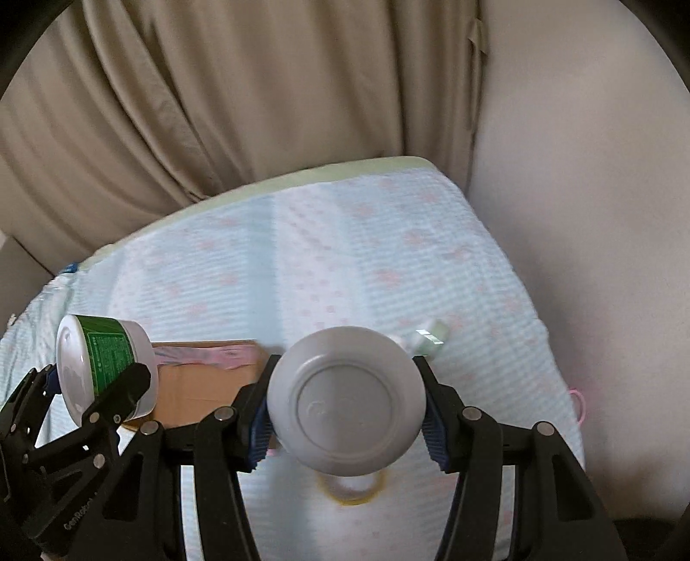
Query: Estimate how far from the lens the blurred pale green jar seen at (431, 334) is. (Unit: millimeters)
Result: 385 millimeters.
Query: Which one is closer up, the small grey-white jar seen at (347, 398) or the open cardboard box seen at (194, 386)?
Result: The small grey-white jar.
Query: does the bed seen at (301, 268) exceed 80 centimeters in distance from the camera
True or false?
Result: False.
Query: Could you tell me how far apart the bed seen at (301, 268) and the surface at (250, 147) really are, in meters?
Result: 0.436 meters.
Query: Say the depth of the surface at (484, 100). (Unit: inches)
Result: 22.6 inches.
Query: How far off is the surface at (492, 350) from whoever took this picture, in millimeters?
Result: 378 millimeters.
